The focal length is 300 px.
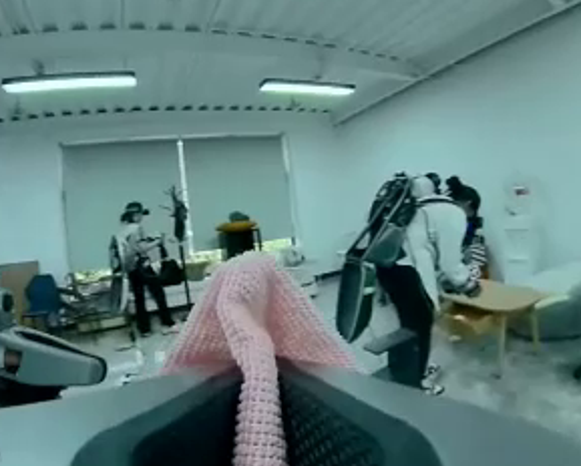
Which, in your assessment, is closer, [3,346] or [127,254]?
[3,346]

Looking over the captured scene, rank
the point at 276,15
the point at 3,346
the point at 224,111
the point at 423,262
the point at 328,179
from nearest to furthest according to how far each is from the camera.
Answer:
the point at 3,346 → the point at 423,262 → the point at 276,15 → the point at 224,111 → the point at 328,179

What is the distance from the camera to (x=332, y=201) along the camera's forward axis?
5092mm

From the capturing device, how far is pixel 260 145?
4.703 m

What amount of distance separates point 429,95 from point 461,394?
3.488m

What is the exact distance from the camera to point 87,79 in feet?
6.741

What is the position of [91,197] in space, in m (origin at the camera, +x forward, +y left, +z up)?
(3.582, 2.680, 0.447)

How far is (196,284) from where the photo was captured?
4.054 meters

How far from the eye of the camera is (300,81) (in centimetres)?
304.2

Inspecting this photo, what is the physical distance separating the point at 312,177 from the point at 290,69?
6.390ft

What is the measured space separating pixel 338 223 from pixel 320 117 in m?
1.885

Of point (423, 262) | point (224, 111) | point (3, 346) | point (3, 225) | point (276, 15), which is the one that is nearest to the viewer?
point (3, 346)

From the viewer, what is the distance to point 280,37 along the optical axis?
2.627 m

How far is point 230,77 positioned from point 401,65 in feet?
7.049

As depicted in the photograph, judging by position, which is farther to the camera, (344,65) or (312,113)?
(312,113)

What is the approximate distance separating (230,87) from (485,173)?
10.767ft

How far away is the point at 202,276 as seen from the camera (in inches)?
167.40

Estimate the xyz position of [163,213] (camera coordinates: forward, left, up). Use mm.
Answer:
(4053, 1786, 256)

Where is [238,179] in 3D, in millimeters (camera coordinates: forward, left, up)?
(4535, 796, 813)

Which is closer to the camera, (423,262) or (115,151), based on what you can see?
(423,262)

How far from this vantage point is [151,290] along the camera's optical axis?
3501 mm

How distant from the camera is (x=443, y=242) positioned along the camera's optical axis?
1464 mm

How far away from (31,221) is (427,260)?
436.9cm
